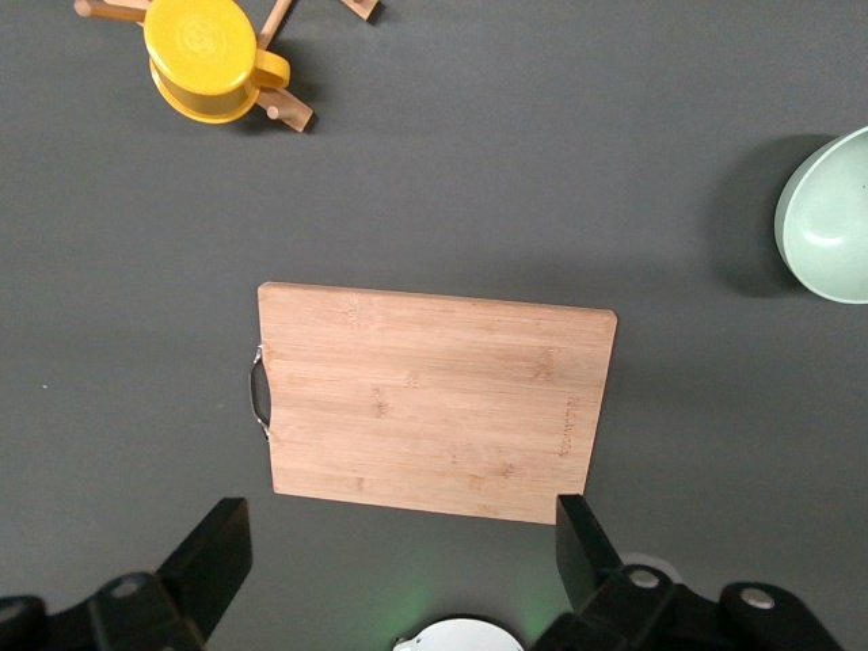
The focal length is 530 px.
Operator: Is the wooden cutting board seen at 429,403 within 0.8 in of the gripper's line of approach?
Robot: No
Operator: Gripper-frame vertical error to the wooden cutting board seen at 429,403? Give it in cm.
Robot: Down: 3.9 cm
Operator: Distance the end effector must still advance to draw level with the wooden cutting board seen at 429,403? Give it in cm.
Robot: 34.7 cm
